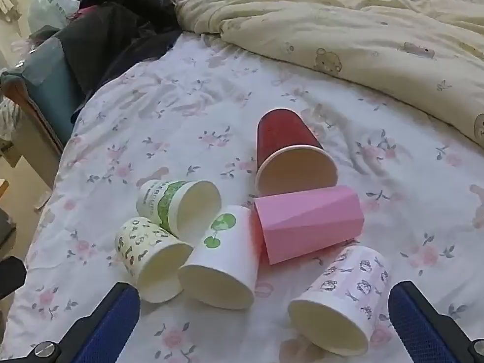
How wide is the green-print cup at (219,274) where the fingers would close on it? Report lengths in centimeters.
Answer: around 5.7 cm
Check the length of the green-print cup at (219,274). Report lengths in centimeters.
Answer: around 9.8 cm
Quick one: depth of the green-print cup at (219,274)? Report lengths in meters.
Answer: around 0.237 m
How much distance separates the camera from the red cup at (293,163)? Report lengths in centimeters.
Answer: around 29.9 cm
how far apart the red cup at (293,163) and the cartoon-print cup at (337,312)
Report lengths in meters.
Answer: around 0.159 m
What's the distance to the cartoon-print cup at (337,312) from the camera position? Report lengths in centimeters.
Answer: around 18.8 cm
